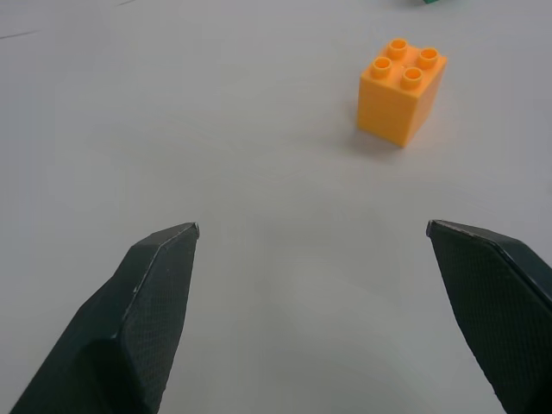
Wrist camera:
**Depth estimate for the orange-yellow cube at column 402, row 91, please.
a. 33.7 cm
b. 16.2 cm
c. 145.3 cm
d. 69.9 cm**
b.

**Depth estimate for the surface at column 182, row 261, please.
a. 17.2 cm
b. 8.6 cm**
b.

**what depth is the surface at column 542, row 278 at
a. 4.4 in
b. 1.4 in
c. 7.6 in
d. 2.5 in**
d.

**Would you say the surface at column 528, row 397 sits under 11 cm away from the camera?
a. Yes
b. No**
a.

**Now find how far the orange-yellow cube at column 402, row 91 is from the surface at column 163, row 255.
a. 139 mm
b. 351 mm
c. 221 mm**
a.

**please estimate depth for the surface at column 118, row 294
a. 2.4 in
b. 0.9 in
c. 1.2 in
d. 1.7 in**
a.

